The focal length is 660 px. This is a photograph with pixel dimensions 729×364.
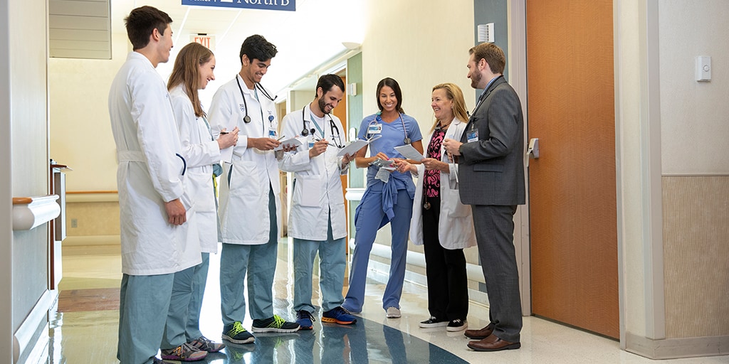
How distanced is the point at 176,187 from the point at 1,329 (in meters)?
0.92

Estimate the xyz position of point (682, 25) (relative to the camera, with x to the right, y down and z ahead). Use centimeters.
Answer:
(160, -79, 331)

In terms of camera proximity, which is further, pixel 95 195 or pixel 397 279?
pixel 95 195

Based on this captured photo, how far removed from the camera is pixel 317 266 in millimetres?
7488

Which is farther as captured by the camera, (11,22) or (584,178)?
(584,178)

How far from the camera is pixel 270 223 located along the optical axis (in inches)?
152

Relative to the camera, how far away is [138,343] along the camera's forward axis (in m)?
2.54

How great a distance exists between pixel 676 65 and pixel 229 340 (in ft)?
9.10

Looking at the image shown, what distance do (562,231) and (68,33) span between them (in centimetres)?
685

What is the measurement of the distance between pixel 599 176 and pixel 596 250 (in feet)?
1.39

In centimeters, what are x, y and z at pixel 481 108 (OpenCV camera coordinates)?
(64, -40, 358)

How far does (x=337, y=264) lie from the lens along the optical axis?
13.6 feet

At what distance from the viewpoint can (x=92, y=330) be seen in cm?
411

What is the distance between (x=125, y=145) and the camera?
2.57m

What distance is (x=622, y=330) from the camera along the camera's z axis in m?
3.40

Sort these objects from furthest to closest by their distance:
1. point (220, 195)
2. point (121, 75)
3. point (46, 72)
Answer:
1. point (46, 72)
2. point (220, 195)
3. point (121, 75)

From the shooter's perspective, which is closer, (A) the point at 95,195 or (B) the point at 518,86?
(B) the point at 518,86

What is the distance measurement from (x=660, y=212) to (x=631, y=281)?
1.27 feet

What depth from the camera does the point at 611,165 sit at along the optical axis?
3.62 m

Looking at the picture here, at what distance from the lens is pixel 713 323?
332 cm

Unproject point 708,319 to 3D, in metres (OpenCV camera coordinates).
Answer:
(1.74, 0.70, 3.32)

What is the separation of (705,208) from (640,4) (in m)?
1.08

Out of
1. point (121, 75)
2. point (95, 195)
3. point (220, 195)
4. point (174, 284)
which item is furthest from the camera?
point (95, 195)
